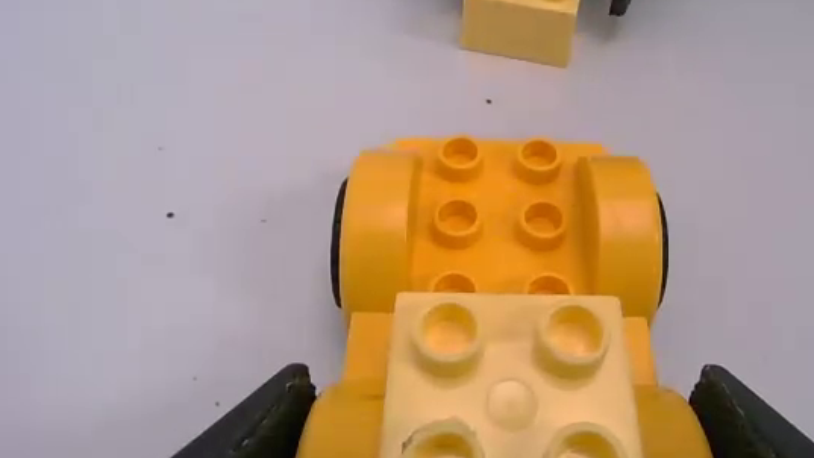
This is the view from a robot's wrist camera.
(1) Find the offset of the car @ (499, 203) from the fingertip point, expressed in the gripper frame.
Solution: Right by 0.0 in; up by 0.7 in; forward by 1.3 in
